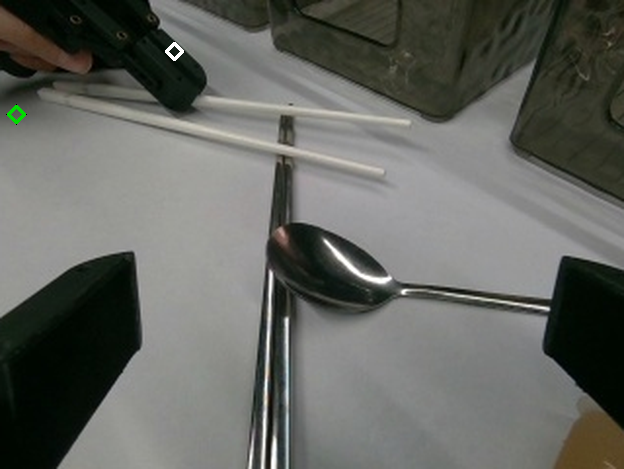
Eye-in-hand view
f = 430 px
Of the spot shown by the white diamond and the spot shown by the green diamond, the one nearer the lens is the spot shown by the white diamond.
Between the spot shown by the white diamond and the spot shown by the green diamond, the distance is thirteen centimetres.
